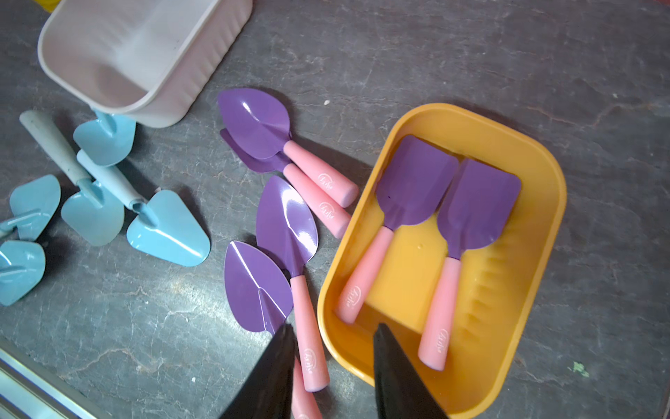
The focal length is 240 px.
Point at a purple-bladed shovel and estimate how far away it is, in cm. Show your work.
Location: (485, 189)
Endpoints: (423, 331), (493, 167)
Apparent size = sqrt((493 - 423)^2 + (331 - 167)^2) = 178 px
Physical size: about 17.4 cm
Depth = focal length * physical size / apparent size = 240 * 17.4 / 178 = 23.5 cm
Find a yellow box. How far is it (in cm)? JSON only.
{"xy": [503, 269], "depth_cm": 23.5}
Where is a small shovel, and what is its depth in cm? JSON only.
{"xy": [287, 236], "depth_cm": 28.4}
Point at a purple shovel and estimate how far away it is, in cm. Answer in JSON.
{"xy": [254, 115], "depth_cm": 29.8}
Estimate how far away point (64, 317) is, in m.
0.289
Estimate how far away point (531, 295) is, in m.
0.198
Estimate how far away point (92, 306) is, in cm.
28.8
